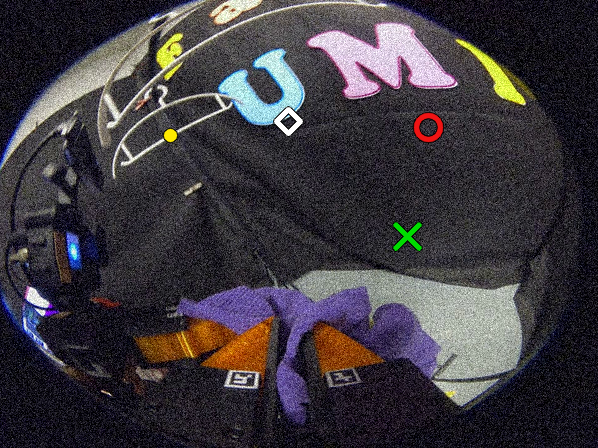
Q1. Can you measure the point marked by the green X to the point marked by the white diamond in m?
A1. The distance of the point marked by the green X from the point marked by the white diamond is about 0.627 metres.

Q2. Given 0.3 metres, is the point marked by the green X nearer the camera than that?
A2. No

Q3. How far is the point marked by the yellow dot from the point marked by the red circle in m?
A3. As the crow flies, the point marked by the yellow dot to the point marked by the red circle is 0.628 metres.

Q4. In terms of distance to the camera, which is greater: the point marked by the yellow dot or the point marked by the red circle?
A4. For the point marked by the yellow dot versus the point marked by the red circle, the deeper object is the point marked by the red circle.

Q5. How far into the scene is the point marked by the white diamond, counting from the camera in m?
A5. The distance between the lens and the point marked by the white diamond is 0.571 metres.

